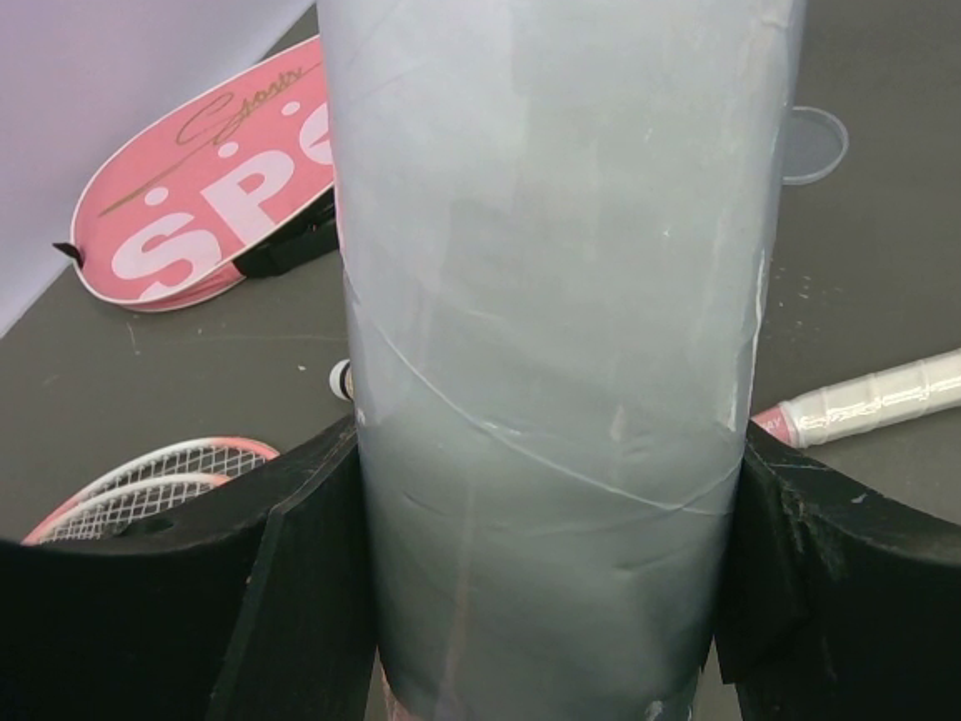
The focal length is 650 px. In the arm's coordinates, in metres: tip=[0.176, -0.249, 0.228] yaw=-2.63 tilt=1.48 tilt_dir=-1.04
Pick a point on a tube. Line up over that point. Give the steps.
Tube: pixel (550, 338)
Spot straight below the gripper: (545, 406)
Gap right in the picture ≈ 0.020 m
Gap up in the picture ≈ -0.030 m (as if seen from straight overhead; perspective puts the point's pixel above the landing spot)
Picture right, in the arm's axes = (cos(yaw), sin(yaw)) = (cos(-2.63), sin(-2.63)) = (-0.872, -0.490)
Picture up, in the arm's axes = (-sin(yaw), cos(yaw)) = (0.490, -0.872)
Move = gap right · picture right + gap up · picture up = 0.020 · (-0.872, -0.490) + (-0.030) · (0.490, -0.872) = (-0.032, 0.016) m
Goal = tip + move = (0.176, -0.249) + (-0.032, 0.016) = (0.144, -0.233) m
Distance to move = √((-0.032)² + 0.016²) = 0.036 m
Lined up before moving (within 0.02 m)? 0.036 ≥ 0.02, so no
